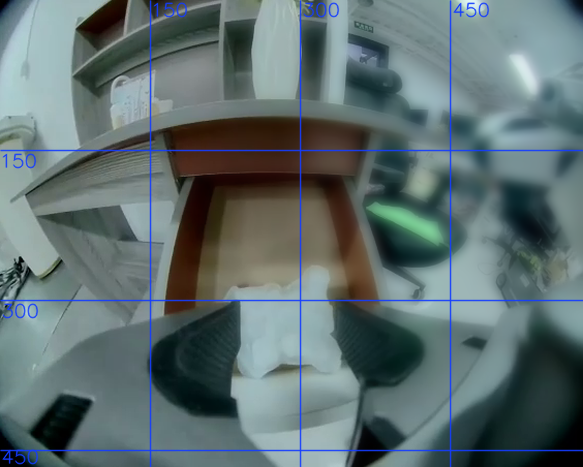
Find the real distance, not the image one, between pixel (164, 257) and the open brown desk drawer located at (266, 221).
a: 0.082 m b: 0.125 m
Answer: b
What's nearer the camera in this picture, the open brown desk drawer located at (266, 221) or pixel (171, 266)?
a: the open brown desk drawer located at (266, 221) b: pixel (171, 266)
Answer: b
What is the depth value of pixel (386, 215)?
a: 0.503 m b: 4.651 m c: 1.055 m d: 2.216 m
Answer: a
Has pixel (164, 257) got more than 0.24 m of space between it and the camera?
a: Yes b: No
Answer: b
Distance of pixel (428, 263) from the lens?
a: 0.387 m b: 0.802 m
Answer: a
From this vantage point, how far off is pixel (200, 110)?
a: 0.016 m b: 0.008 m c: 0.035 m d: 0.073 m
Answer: d
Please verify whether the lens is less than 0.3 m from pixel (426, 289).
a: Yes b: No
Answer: b
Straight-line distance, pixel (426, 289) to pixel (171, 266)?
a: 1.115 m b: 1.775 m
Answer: a
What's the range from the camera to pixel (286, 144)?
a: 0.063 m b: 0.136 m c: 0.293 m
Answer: b
